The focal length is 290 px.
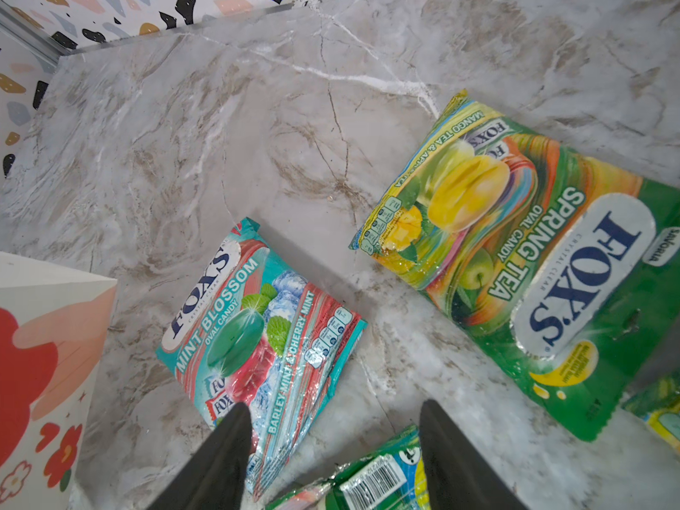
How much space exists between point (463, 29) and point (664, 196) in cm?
18.5

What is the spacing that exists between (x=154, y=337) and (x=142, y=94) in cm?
32.7

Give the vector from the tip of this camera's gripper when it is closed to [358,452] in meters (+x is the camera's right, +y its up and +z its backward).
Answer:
(0.015, -0.074, -0.097)

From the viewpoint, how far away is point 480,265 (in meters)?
0.165

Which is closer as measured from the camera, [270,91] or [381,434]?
[381,434]

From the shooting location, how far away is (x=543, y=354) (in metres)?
0.155

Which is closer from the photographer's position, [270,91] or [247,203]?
[247,203]

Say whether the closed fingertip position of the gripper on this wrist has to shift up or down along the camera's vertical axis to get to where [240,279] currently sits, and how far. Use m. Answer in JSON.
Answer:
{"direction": "up", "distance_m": 0.032}

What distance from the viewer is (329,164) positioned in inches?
10.04

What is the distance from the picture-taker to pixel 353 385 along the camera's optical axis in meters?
0.203

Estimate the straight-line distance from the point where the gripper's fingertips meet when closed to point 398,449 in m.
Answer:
0.093

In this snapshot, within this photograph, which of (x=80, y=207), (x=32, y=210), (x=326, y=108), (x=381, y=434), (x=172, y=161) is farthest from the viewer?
(x=32, y=210)

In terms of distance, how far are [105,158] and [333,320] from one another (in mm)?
412

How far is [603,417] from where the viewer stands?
14.1 cm

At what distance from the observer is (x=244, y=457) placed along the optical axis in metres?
0.088

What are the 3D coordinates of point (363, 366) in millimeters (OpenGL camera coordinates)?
(16, -75, -204)

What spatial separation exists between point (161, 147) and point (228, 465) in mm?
382

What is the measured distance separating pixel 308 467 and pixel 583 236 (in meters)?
0.220

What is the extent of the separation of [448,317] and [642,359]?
0.092 m

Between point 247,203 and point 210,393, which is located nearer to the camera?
point 210,393

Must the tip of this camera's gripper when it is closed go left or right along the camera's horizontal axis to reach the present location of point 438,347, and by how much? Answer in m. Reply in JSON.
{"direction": "right", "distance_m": 0.067}

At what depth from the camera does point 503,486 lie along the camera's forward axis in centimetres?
6.2

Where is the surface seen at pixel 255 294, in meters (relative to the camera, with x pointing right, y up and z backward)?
(-0.065, -0.028, -0.215)

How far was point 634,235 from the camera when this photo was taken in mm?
155

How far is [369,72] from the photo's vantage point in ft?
0.869

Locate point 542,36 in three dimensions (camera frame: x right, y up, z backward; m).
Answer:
(0.152, 0.154, -0.216)

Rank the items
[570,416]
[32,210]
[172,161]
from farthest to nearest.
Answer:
[32,210]
[172,161]
[570,416]
